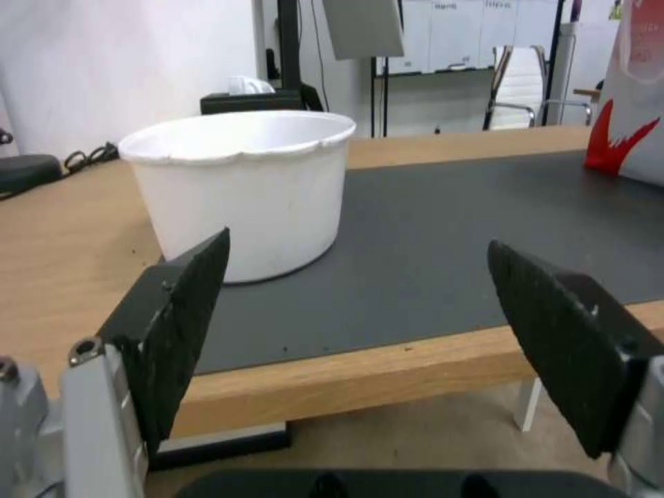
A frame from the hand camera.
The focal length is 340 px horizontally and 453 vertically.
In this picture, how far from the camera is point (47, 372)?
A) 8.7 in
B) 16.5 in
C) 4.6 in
A
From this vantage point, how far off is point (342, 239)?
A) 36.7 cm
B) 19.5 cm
A
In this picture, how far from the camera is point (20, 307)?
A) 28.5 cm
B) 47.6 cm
A
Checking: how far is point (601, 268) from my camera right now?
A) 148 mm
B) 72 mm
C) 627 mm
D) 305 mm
D
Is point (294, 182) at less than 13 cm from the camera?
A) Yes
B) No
B
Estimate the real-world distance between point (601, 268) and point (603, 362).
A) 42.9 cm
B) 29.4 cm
B
